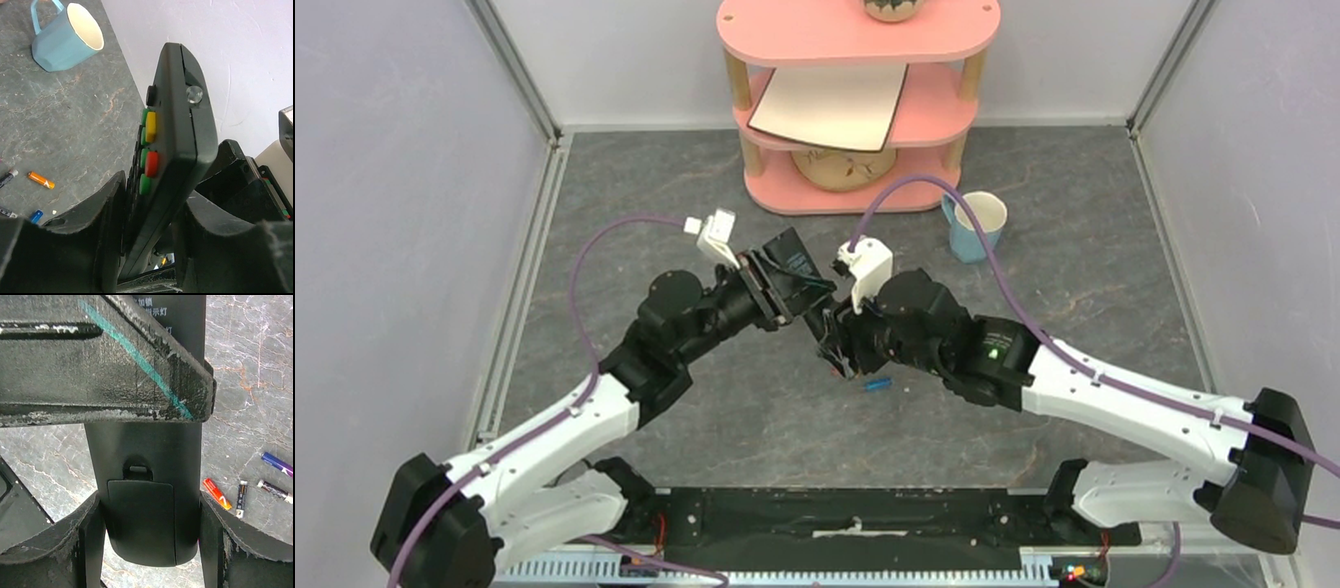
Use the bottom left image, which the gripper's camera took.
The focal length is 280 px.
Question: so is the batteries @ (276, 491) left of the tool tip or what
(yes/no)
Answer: No.

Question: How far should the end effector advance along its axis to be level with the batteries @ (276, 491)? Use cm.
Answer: That'd be 8.5 cm.

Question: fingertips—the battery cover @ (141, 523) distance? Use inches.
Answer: 1.2 in in a straight line.

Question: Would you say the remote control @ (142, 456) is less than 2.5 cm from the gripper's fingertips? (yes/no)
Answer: No.

